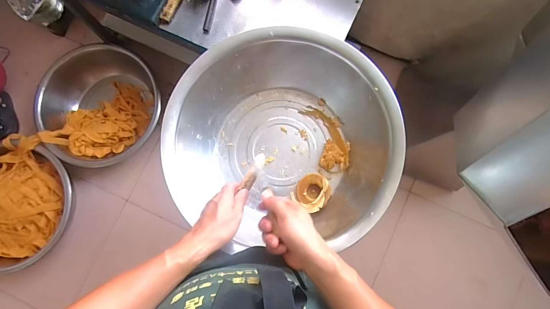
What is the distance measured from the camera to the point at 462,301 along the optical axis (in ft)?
4.53

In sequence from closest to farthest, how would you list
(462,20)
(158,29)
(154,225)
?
(158,29)
(462,20)
(154,225)

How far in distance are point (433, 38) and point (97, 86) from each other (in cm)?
149.8

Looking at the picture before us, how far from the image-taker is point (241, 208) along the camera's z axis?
0.47 metres

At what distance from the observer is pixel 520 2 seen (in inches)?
37.18

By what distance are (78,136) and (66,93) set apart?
0.22m

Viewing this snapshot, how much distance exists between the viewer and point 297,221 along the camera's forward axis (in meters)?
0.42

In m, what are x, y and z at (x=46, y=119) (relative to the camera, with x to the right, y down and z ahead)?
(-1.000, -0.155, 1.308)

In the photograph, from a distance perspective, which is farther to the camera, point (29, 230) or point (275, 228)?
point (29, 230)

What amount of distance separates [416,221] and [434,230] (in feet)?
0.28

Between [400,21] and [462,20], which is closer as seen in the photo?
[462,20]

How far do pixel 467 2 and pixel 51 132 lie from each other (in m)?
1.69

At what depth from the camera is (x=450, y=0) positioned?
3.554 ft

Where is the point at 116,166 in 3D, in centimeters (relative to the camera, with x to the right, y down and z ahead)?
(-72.9, 5.4, 137.2)

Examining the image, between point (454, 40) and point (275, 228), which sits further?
point (454, 40)

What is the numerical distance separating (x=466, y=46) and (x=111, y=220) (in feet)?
5.49

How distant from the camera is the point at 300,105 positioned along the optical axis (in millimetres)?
733

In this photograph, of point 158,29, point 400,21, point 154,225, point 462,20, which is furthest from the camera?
point 154,225

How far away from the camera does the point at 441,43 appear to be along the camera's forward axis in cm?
123.6

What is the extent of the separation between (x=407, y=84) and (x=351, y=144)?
2.940ft

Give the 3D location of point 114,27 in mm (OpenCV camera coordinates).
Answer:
(-730, -577, 1357)

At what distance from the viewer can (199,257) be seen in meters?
0.42

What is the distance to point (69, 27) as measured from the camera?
140.2 cm
